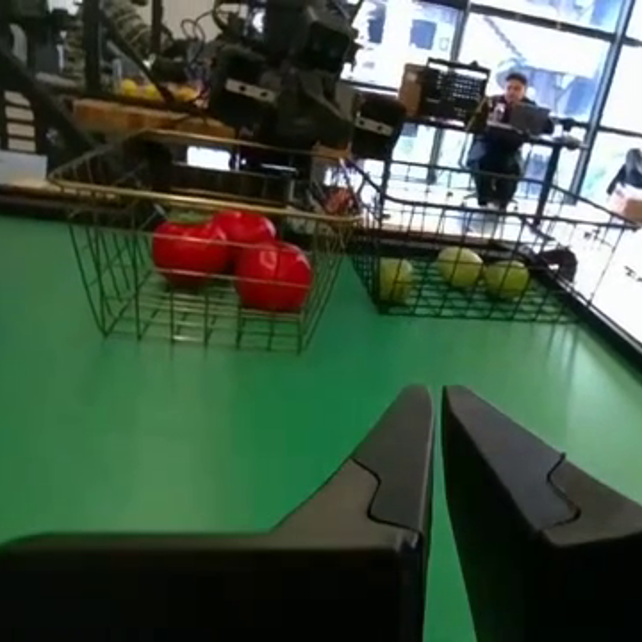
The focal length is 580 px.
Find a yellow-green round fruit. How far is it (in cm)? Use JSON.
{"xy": [457, 261], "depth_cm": 70.4}
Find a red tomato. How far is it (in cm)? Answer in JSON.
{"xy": [275, 270], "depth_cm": 54.2}
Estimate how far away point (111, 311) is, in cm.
51.6
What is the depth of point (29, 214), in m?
0.70
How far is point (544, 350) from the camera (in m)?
0.59
